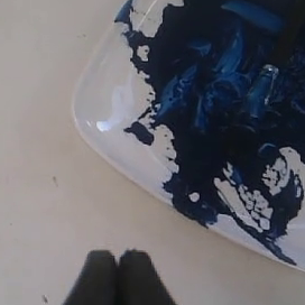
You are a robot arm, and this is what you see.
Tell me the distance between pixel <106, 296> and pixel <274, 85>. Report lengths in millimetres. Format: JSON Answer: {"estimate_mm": 347}
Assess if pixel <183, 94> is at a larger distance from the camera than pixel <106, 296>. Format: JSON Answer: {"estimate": true}
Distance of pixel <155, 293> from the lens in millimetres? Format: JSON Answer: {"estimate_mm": 97}
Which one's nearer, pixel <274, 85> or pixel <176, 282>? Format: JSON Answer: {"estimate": "pixel <176, 282>"}
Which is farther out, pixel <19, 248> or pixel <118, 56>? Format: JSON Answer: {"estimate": "pixel <118, 56>"}
